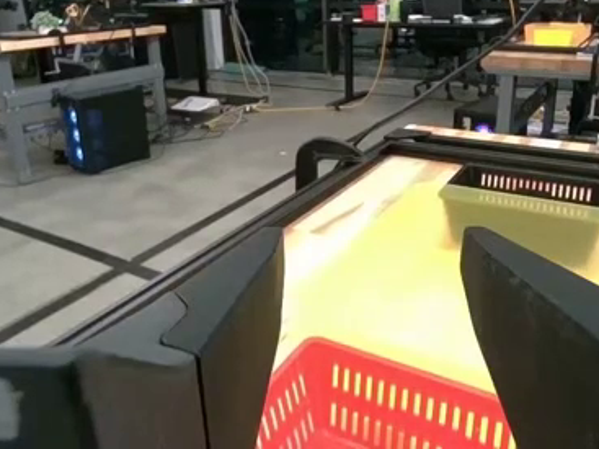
Along the gripper's pointing direction, how far is the fingertip plane from the red basket at column 351, row 400 in centimeters? Round it. Digits only.
=> 13
